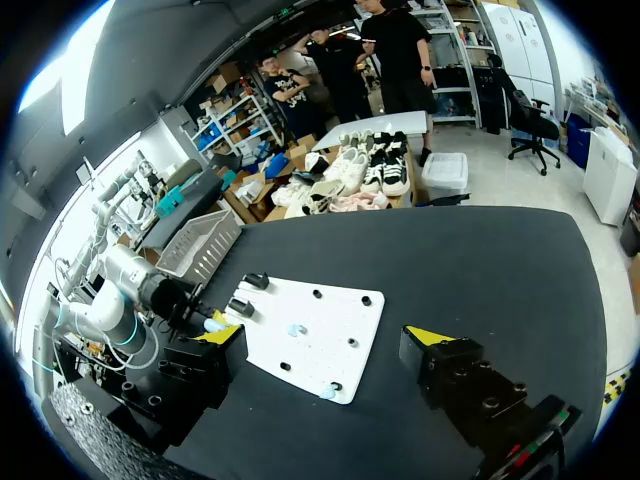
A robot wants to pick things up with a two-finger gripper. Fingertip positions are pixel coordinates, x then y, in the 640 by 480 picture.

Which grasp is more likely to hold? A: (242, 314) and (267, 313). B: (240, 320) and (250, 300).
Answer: B

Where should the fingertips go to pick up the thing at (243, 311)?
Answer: [[237, 325], [254, 295]]

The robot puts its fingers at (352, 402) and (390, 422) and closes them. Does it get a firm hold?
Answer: No

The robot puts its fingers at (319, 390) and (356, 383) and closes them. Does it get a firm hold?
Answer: No

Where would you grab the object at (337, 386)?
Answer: [[337, 375], [337, 399]]

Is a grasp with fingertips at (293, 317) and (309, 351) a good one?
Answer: Yes

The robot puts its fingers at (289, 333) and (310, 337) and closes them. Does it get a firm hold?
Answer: Yes

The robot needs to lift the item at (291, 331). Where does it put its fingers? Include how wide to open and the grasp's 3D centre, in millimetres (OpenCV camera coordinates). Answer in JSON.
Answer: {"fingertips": [[284, 332], [317, 334]], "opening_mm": 56, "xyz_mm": [-34, 117, 282]}

